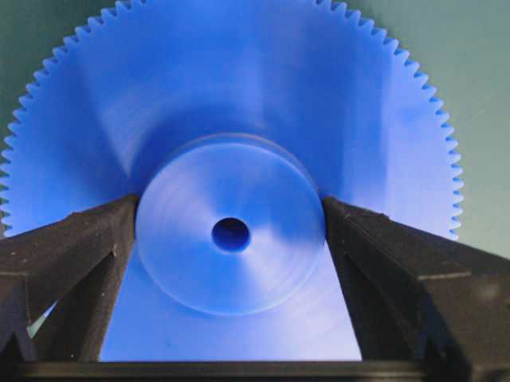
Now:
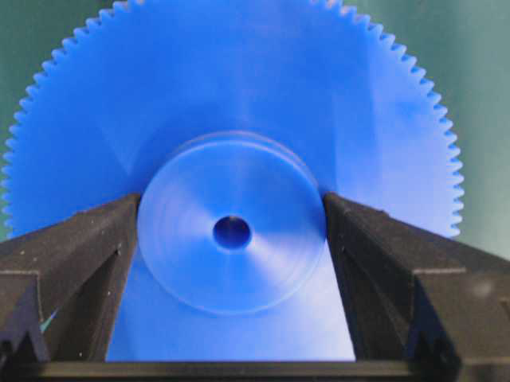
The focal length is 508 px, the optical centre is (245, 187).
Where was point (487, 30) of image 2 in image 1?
out of view
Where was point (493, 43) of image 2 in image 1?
out of view
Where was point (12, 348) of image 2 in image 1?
on the gripper
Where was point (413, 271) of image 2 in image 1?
on the gripper
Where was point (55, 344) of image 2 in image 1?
on the gripper
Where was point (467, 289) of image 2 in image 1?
on the gripper
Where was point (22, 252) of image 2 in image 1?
on the gripper
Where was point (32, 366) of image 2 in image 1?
on the gripper
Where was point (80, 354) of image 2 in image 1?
on the gripper
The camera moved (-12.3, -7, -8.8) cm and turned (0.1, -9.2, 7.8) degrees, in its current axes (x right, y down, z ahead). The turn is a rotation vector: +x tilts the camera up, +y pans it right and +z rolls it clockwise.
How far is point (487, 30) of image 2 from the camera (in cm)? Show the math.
In image 1: out of view, so can't triangulate
Estimated depth ≈ 21.6 cm
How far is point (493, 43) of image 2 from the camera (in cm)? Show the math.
In image 1: out of view, so can't triangulate
Estimated depth ≈ 21.7 cm
